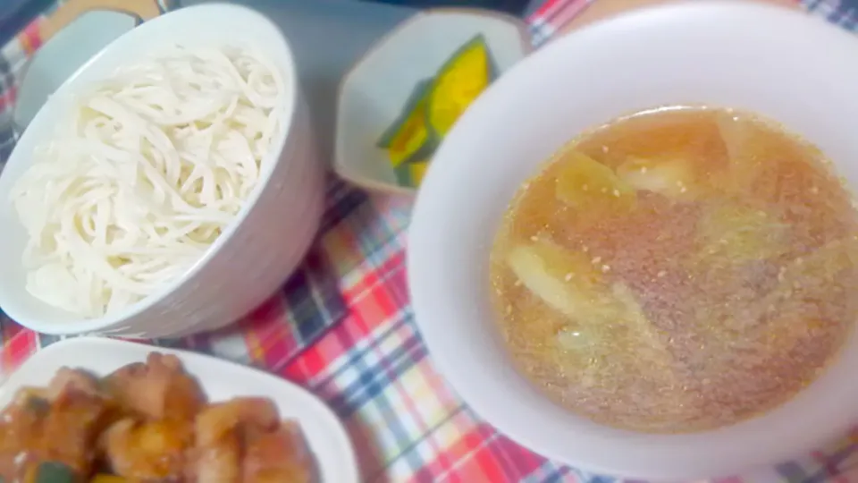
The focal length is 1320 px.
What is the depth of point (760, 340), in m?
0.426
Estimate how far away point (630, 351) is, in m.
0.437
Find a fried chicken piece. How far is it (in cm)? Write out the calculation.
Position in the image: (157, 388)
Edges: (106, 377), (205, 399)
Size in pixels = √((205 - 106)² + (399 - 377)²) = 101 px
Actual size ≈ 3.8 cm
Distance from the camera = focal length · actual size / size in pixels = 1320 · 3.8 / 101 = 49.7 cm
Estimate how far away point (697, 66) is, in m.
0.458
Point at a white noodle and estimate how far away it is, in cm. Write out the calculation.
Position in the image: (146, 177)
Edges: (33, 295), (258, 56)
Size in pixels = √((258 - 33)² + (295 - 56)²) = 328 px
Actual size ≈ 12.6 cm
Distance from the camera = focal length · actual size / size in pixels = 1320 · 12.6 / 328 = 50.7 cm
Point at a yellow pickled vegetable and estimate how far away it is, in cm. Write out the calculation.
Position in the image: (458, 84)
Edges: (433, 130), (484, 38)
Size in pixels = √((484 - 433)² + (130 - 38)²) = 105 px
Actual size ≈ 4.2 cm
Distance from the camera = focal length · actual size / size in pixels = 1320 · 4.2 / 105 = 52.8 cm
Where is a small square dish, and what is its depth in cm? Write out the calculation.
Position in the image: (417, 91)
Edges: (339, 175), (494, 12)
Size in pixels = √((494 - 339)² + (175 - 12)²) = 225 px
Actual size ≈ 9.2 cm
Distance from the camera = focal length · actual size / size in pixels = 1320 · 9.2 / 225 = 54.0 cm
